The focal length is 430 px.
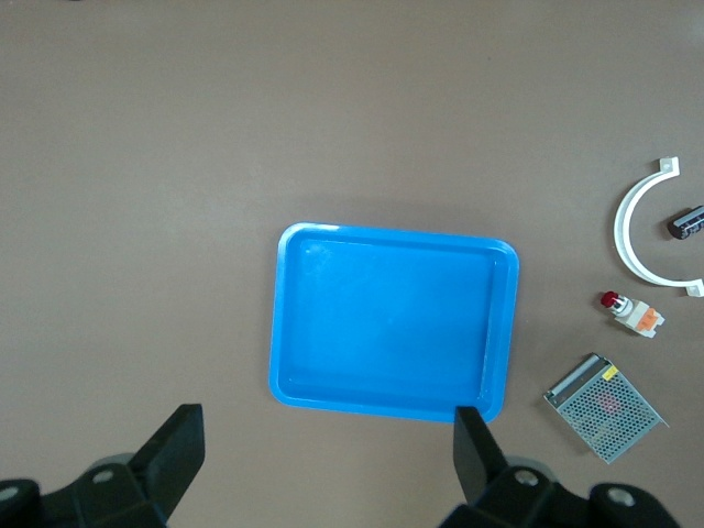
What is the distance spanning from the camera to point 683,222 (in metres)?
0.578

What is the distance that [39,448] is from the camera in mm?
654

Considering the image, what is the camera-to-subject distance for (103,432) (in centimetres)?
64.9

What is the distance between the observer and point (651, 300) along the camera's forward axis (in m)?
0.609

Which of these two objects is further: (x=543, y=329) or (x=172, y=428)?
(x=543, y=329)

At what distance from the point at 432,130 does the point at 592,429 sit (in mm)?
476

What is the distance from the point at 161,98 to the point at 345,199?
0.305 m

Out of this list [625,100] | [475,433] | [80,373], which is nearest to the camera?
[475,433]

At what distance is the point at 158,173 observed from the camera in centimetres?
61.9

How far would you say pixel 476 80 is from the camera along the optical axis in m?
0.597

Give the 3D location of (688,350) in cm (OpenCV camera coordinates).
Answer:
(48.2, 11.8, 61.3)

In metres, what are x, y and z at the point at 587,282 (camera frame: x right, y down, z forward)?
(0.335, 0.019, 0.610)

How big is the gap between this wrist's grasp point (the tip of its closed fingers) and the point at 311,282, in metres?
0.462

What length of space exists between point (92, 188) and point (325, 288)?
373 millimetres

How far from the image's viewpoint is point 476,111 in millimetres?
599

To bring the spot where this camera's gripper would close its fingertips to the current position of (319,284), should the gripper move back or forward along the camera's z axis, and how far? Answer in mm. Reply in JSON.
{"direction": "forward", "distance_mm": 457}

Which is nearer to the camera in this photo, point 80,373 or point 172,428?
point 172,428

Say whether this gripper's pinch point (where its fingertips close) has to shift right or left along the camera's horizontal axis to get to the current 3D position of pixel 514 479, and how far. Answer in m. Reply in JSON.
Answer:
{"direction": "right", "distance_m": 0.050}

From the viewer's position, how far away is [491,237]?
2.004 ft

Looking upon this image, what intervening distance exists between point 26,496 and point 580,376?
648mm

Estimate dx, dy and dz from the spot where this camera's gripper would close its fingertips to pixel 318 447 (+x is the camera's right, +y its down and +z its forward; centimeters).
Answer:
(-4.5, 20.6, 47.6)

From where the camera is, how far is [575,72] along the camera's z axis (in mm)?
591

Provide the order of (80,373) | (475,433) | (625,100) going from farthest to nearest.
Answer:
1. (80,373)
2. (625,100)
3. (475,433)

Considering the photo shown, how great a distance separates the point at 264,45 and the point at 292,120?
112mm

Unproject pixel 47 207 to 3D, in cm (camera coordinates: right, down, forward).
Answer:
(-45.7, -9.1, 62.8)

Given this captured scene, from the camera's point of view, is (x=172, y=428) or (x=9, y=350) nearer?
(x=172, y=428)

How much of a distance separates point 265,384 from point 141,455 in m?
0.539
